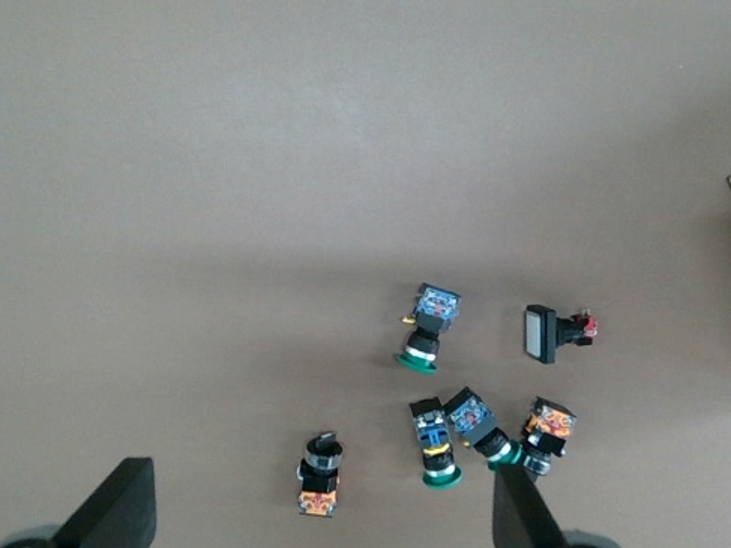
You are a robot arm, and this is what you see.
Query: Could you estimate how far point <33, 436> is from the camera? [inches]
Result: The camera is 22.0 inches from point <33, 436>.
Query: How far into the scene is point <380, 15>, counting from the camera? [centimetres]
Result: Close to 51.1 centimetres.
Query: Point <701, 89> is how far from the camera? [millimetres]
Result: Around 530 millimetres.
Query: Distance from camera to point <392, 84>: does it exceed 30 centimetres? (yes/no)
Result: yes
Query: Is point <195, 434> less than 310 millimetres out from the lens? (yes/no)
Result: no
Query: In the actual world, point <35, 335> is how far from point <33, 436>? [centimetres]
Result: 10.0 centimetres
